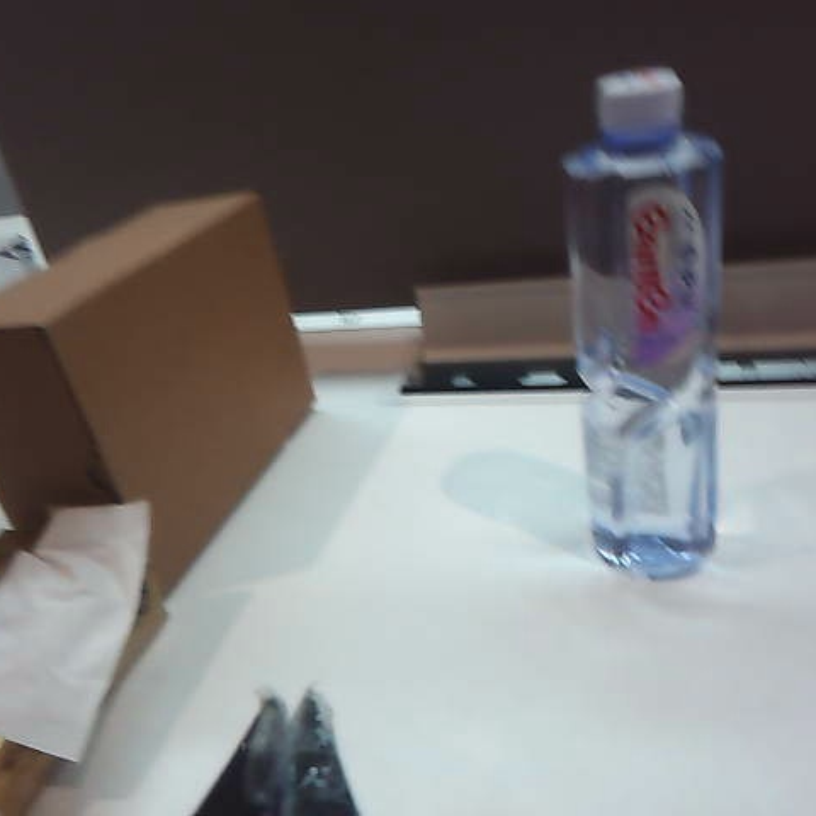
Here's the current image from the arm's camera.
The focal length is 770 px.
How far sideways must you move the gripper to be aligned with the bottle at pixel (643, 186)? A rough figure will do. right 4in
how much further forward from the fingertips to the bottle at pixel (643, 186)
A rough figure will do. 10in
